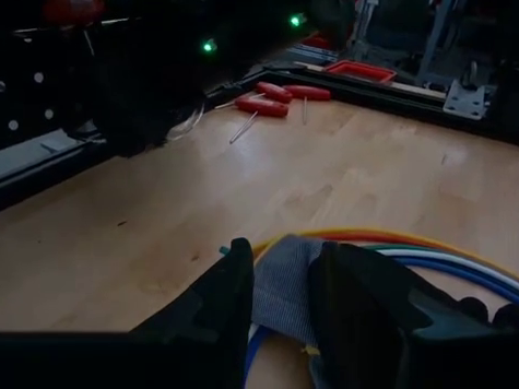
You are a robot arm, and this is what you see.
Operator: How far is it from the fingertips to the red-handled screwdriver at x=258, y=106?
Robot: 414 millimetres
